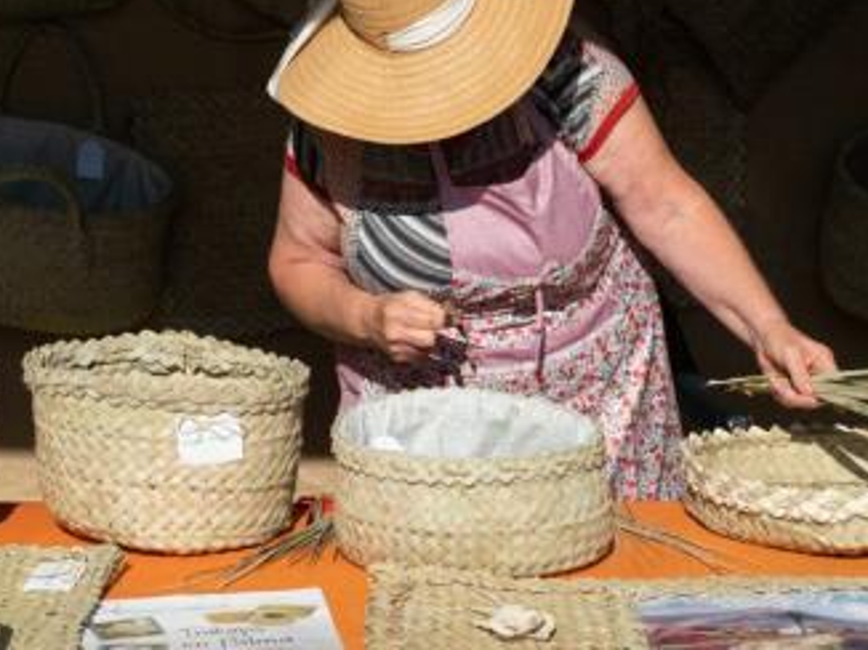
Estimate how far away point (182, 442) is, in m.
2.830
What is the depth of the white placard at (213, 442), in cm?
280.1
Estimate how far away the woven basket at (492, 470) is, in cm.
271.3
